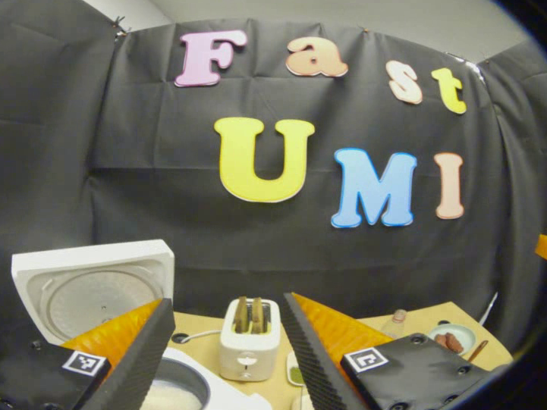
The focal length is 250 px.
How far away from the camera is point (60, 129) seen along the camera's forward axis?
563 millimetres

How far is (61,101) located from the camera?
21.01 inches

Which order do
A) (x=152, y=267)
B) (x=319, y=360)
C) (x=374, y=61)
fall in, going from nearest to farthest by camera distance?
(x=319, y=360) < (x=152, y=267) < (x=374, y=61)

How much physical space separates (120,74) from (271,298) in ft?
4.09

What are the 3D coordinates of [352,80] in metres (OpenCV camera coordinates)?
(0.344, -0.547, 0.817)

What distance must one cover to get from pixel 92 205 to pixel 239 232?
62.4cm

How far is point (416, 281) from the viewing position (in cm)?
89.7

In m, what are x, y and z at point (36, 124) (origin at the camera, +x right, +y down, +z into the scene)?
(-0.750, -0.298, 0.453)

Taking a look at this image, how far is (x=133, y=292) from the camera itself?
312 millimetres

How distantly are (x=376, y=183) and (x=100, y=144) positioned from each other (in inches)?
43.20

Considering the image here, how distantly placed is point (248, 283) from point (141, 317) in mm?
814

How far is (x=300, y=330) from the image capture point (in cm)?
10.8

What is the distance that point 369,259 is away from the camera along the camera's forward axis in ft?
2.88

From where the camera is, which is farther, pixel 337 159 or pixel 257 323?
pixel 337 159

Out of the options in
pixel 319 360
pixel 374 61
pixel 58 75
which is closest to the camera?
pixel 319 360

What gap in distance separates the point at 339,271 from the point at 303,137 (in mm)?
579

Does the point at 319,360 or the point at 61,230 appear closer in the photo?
the point at 319,360

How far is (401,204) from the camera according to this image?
865mm

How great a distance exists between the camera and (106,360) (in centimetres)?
5.7

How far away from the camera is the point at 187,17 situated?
5.712 ft

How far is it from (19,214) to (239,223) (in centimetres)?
76.9

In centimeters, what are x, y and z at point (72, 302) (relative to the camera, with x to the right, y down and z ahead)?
(-27.1, 16.6, 22.7)

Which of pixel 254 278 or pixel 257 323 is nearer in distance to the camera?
pixel 257 323
